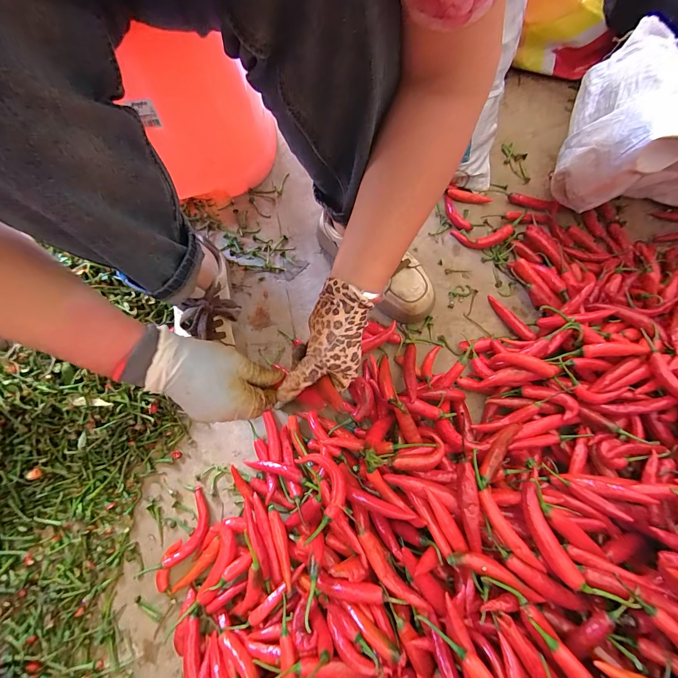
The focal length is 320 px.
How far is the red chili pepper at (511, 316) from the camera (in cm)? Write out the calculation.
Edge pixels: (487, 298), (534, 340)
Actual size ≈ 10.6 cm
Size in pixels = sqrt((534 - 487)^2 + (340 - 298)^2) = 63 px
Depth = focal length * actual size / size in pixels = 320 * 10.6 / 63 = 53.8 cm
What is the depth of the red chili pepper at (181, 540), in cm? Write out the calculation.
Edge pixels: (199, 488), (138, 576)
Actual size ≈ 14.8 cm
Size in pixels = sqrt((199 - 138)^2 + (576 - 488)^2) = 107 px
Depth = focal length * actual size / size in pixels = 320 * 14.8 / 107 = 44.3 cm
